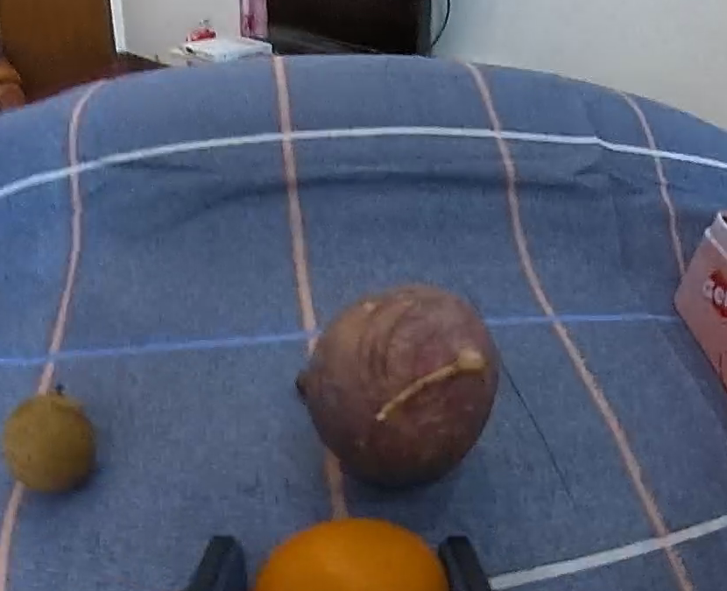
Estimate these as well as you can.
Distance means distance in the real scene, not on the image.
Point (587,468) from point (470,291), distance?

81 mm.

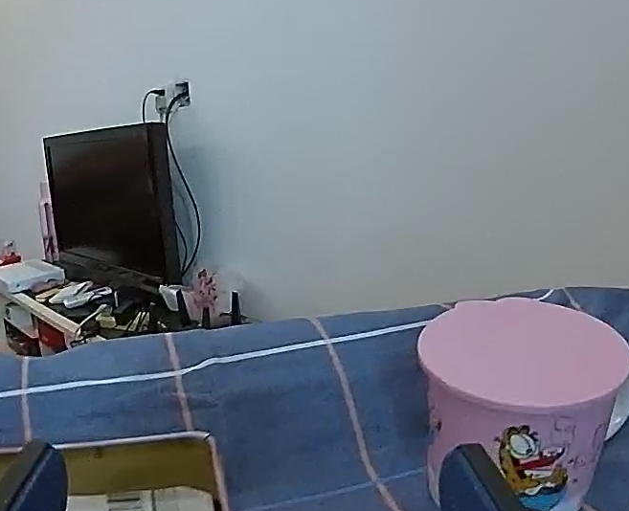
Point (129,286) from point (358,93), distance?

896 mm.

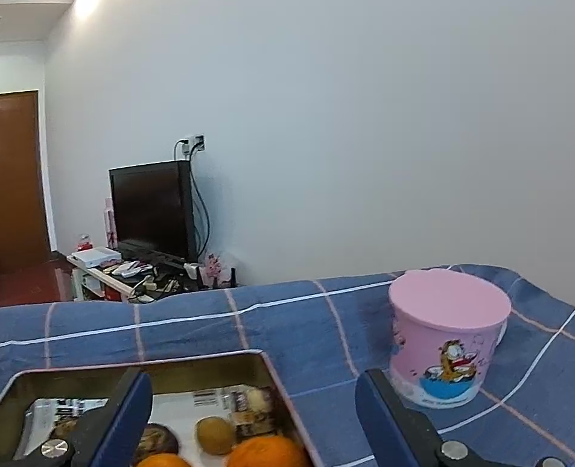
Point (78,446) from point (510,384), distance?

323 mm.

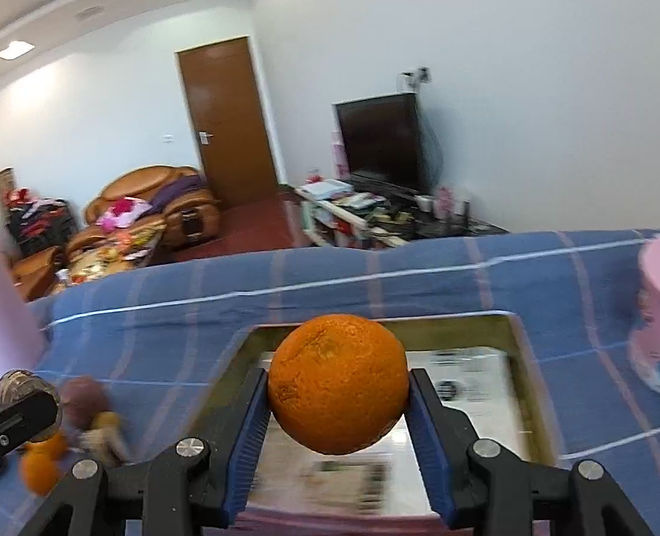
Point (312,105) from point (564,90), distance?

2278 mm.

